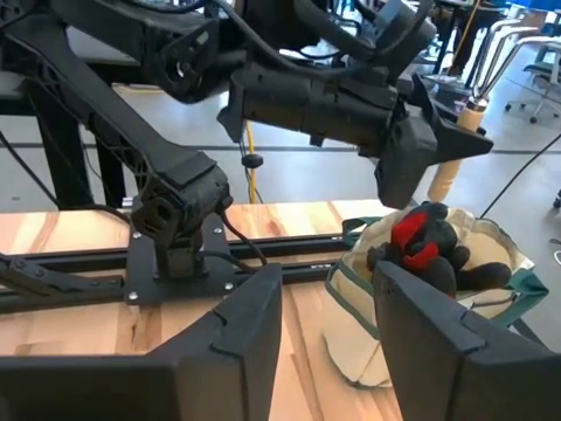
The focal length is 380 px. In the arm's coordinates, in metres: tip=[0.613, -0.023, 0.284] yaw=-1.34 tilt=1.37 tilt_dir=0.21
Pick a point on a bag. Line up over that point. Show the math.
Bag: pixel (501, 304)
Going straight down, the gripper lands: below the picture
Error right in the picture ≈ 0.204 m
Error up in the picture ≈ 0.171 m
Picture right, in the arm's axes = (cos(yaw), sin(yaw)) = (cos(-1.34), sin(-1.34)) = (0.229, -0.973)
Picture up, in the arm's axes = (-sin(yaw), cos(yaw)) = (0.973, 0.229)
Move = error right * picture right + error up * picture up = 0.204 * (0.229, -0.973) + 0.171 * (0.973, 0.229) = (0.213, -0.159) m
New position = tip + move = (0.613, -0.023) + (0.213, -0.159) = (0.826, -0.182) m
Distance to move = sqrt(0.213^2 + (-0.159)^2) = 0.266 m
Lined up to begin with (within 0.02 m)? 0.266 >= 0.02, so no
